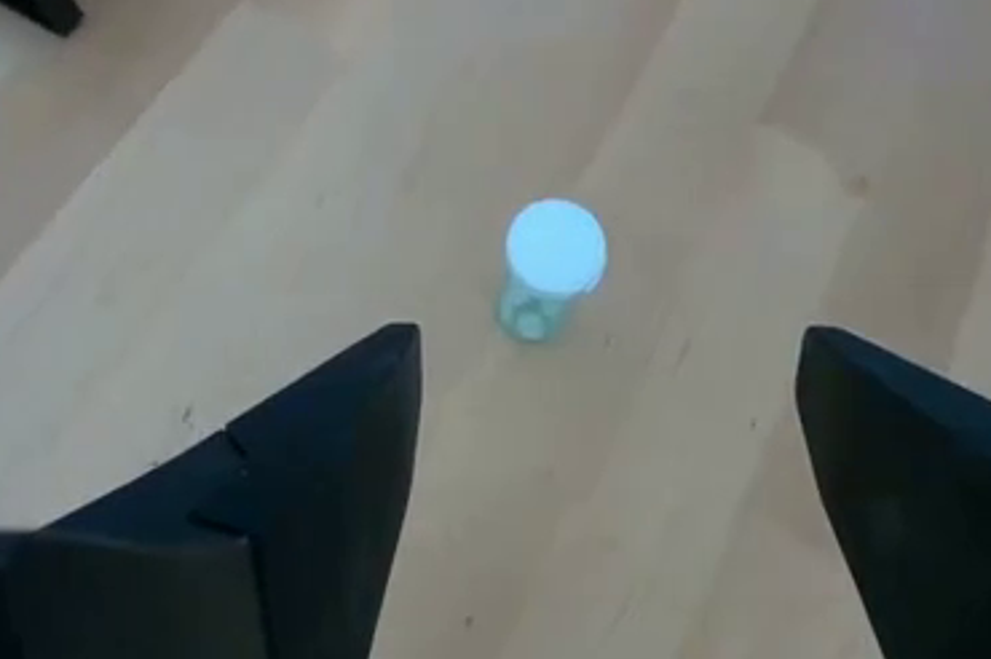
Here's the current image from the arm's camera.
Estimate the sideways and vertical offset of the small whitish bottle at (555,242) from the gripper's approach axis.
4 millimetres left, 27 millimetres down

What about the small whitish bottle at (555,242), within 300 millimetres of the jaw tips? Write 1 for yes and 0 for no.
1

